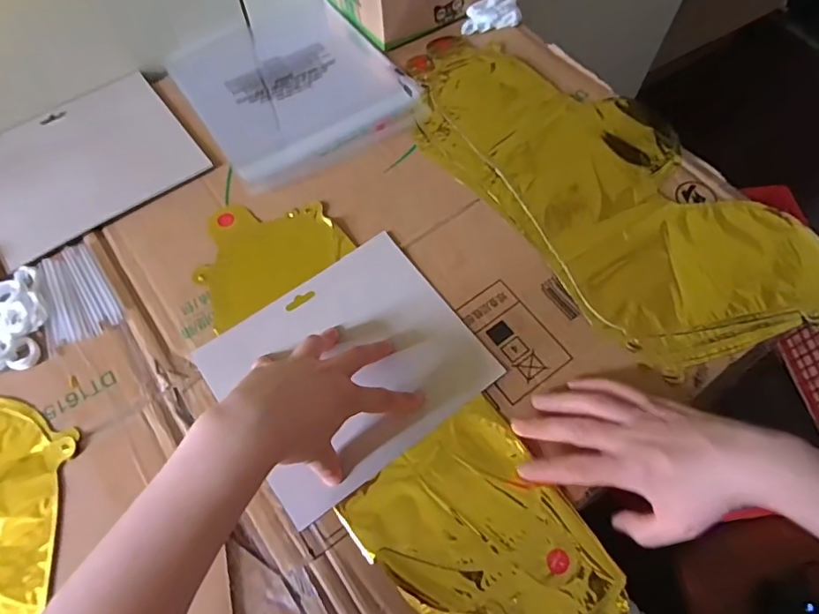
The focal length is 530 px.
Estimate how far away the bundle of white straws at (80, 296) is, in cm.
43.7
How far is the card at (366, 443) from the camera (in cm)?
41.8
